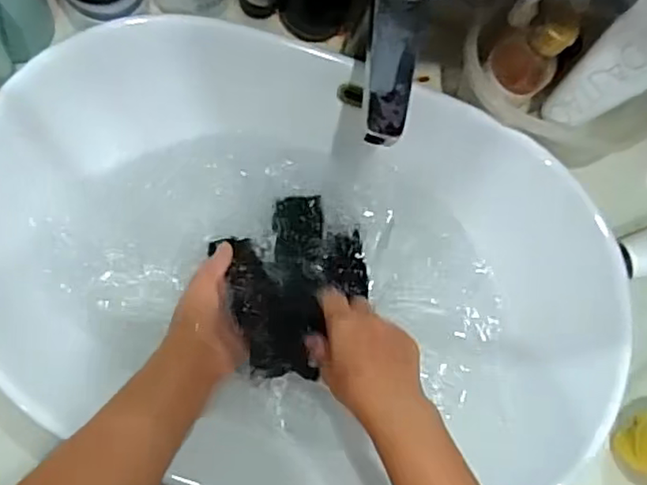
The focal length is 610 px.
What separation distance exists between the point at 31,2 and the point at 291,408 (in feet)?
1.364

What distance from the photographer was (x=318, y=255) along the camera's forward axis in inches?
24.13

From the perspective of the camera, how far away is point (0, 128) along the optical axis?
49.8 cm

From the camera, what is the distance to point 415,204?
0.632m

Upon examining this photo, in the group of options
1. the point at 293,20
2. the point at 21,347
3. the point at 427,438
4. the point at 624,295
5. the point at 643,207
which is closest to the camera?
the point at 427,438

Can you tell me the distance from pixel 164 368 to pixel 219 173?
24.4 cm

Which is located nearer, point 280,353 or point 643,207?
point 280,353

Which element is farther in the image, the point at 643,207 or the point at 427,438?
the point at 643,207

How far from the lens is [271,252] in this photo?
59.4 cm

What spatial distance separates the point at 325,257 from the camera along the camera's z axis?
615 mm

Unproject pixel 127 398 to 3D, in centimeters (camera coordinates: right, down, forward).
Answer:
(-13.6, 10.8, 40.6)

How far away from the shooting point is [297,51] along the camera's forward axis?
61.5 centimetres

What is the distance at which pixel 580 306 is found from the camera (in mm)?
577

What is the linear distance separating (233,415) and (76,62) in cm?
33.3

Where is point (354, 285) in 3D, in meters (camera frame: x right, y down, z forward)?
(0.030, 0.046, 0.621)

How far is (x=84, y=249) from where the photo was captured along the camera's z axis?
0.551 metres

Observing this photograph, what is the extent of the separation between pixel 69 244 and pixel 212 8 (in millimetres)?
257

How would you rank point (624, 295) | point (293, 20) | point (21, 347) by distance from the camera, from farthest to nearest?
point (293, 20), point (624, 295), point (21, 347)

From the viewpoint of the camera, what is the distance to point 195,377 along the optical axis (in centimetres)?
44.4

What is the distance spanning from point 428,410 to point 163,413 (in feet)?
0.634

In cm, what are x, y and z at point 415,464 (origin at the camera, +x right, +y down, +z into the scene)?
(6.3, 15.4, 41.2)

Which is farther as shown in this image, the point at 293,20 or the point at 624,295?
the point at 293,20

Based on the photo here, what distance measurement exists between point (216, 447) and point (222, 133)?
0.989ft
